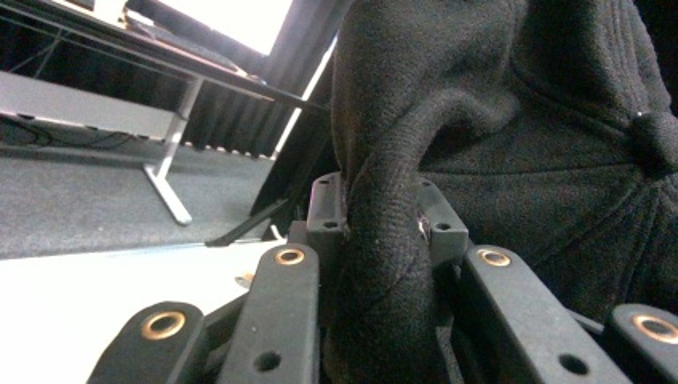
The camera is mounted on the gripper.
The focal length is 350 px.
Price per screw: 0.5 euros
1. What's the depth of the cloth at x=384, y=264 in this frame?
7.4 cm
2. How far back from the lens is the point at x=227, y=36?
163.4 cm
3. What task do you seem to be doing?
I seem to be picking up or moving a black fabric item.
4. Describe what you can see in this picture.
Dark gripper fingers are holding a piece of black, fuzzy fabric with seams above a white surface, with a desk, grey carpet and dark curtains in the background.
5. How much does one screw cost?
One screw costs 0.5 euros.
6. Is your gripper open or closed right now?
Closed, gripping dark fabric
